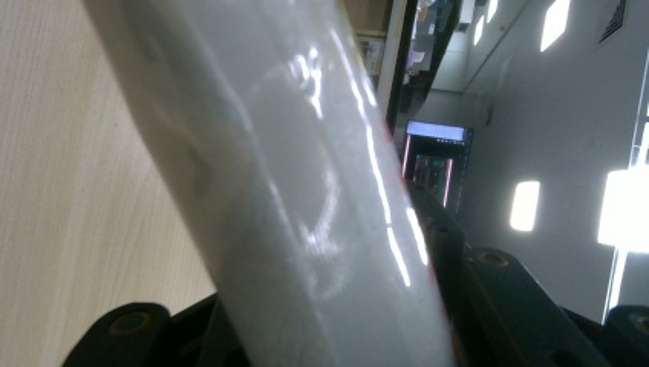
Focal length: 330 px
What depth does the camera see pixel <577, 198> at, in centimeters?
About 224.4 cm
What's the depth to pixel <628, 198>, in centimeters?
About 190.5 cm
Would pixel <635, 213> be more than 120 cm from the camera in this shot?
Yes
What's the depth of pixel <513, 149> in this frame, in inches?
About 115.9 in
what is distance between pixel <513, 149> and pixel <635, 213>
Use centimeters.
About 118.6 cm
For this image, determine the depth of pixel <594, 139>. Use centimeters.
About 216.6 cm
